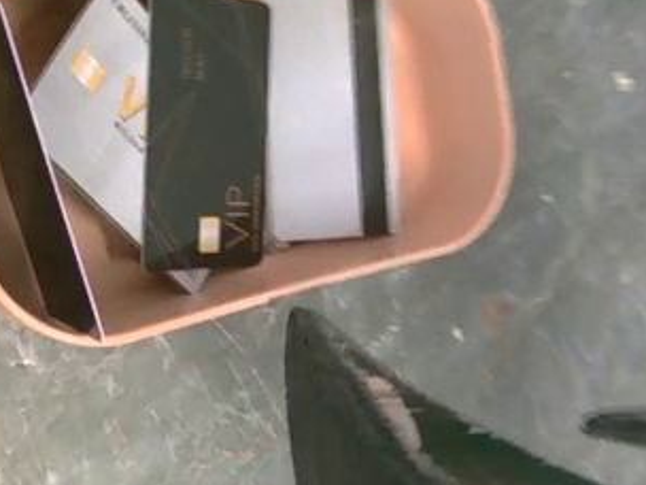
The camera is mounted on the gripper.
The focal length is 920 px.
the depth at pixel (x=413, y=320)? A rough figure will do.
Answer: about 36 cm
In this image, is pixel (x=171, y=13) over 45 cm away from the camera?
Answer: no
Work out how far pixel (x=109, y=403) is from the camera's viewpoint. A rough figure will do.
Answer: about 28 cm
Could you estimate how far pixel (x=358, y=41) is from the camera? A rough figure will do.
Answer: about 33 cm
